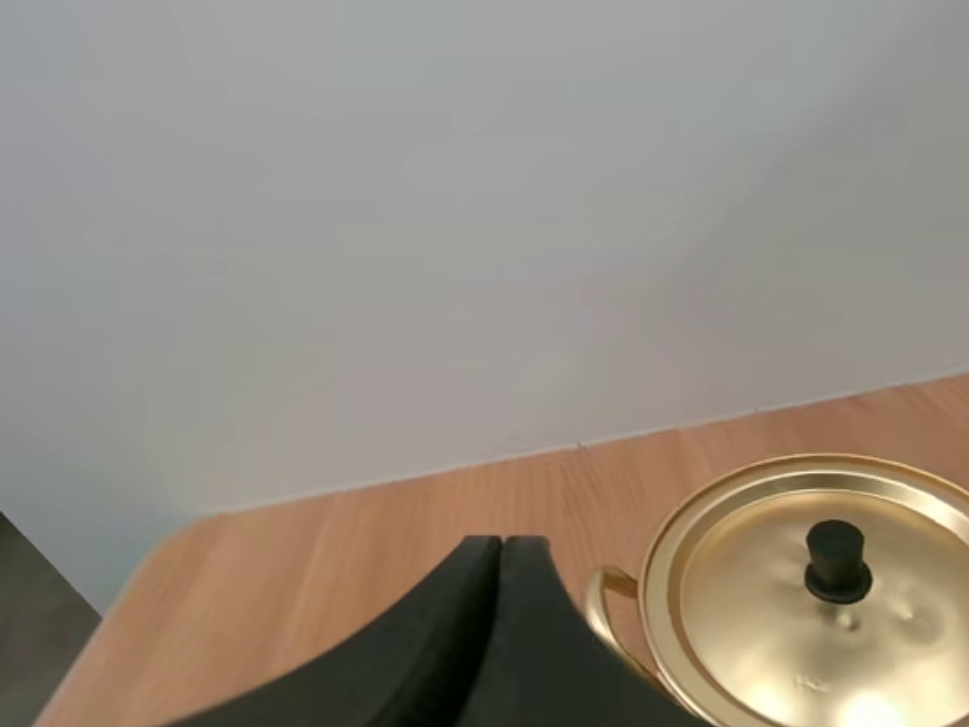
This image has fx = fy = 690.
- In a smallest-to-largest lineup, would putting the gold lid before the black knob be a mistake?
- Yes
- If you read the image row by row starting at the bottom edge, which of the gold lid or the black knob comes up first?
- The gold lid
